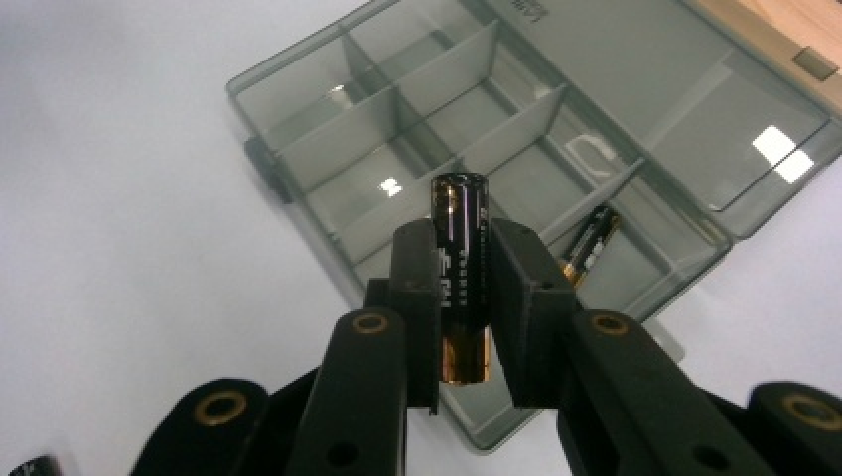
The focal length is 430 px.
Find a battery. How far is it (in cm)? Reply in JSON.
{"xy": [459, 187], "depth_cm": 9.2}
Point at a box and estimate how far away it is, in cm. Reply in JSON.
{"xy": [676, 121], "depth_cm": 23.2}
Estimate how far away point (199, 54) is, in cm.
26.0
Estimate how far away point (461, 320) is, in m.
0.09
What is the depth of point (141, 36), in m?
0.27
